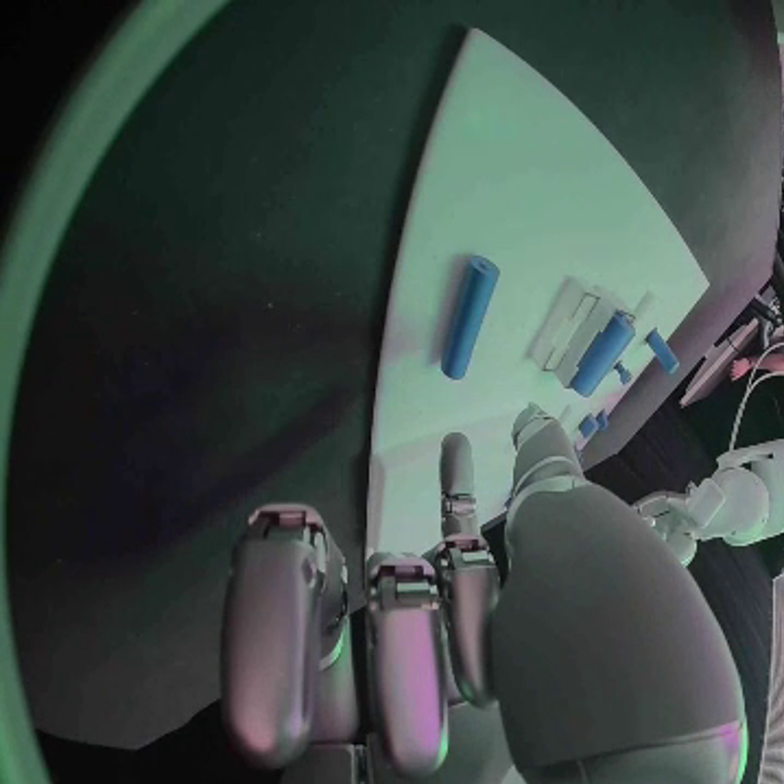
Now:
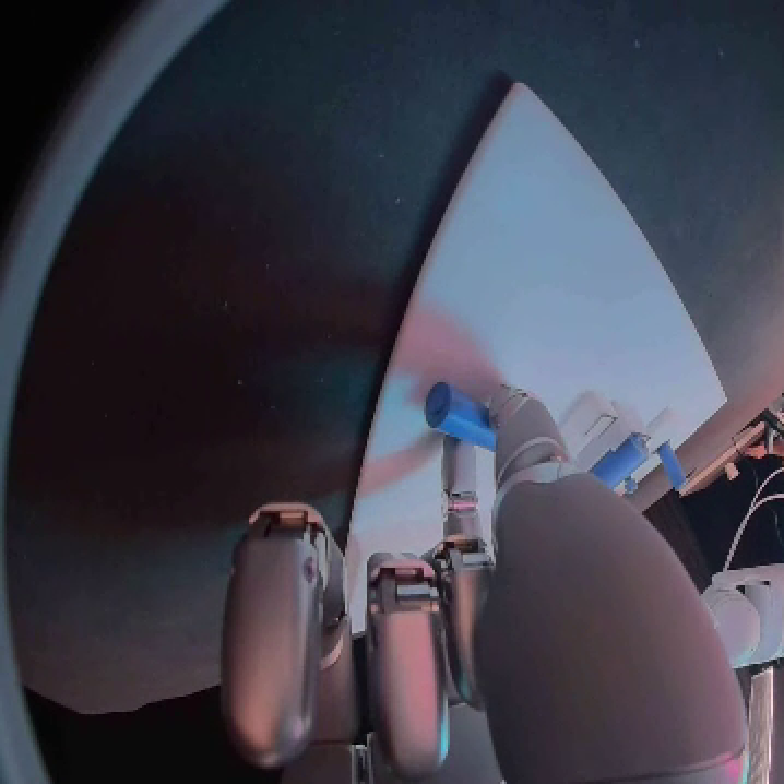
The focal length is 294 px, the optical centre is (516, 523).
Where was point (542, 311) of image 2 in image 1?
[517, 204]
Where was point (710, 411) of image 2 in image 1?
[695, 297]
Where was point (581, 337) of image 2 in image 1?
[555, 224]
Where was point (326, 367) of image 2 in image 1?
[341, 283]
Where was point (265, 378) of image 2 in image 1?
[289, 302]
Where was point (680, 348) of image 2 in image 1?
[649, 227]
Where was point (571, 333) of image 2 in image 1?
[545, 221]
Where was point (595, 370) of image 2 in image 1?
[572, 255]
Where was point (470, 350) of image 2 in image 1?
[461, 247]
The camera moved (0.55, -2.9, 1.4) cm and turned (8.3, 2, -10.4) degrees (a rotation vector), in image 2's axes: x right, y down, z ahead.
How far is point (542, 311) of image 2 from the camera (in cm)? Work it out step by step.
Match in image 1: (517, 204)
Lens distortion: too large to triangulate
Estimated depth ≈ 9.6 cm
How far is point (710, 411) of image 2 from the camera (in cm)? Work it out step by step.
Match in image 1: (695, 297)
Lens distortion: too large to triangulate
Estimated depth ≈ 30.0 cm
